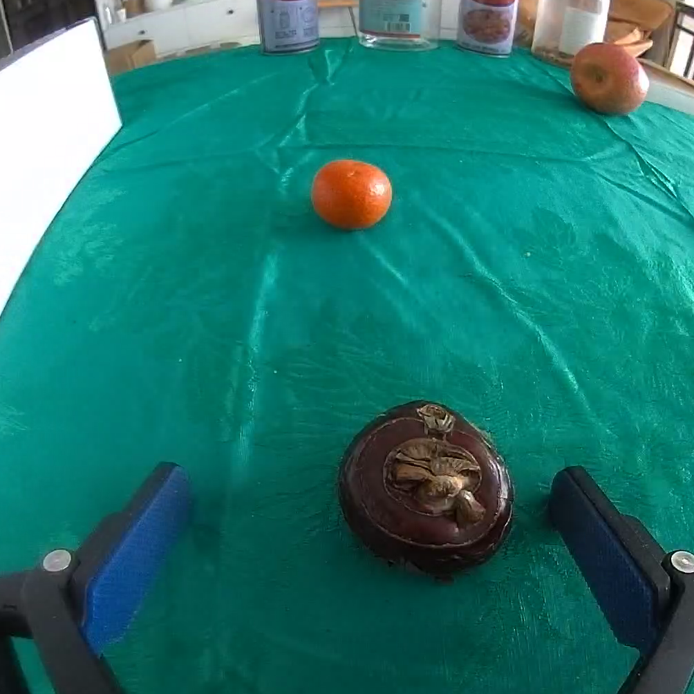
will need to grip the small orange fruit, how wide is it
3.3 cm
Which is closer to where the photo was taken from, the box at (135, 54) or the green cloth?
the green cloth
Distance between the small orange fruit at (350, 195) and the green cloth at (584, 282) please
10.3 cm
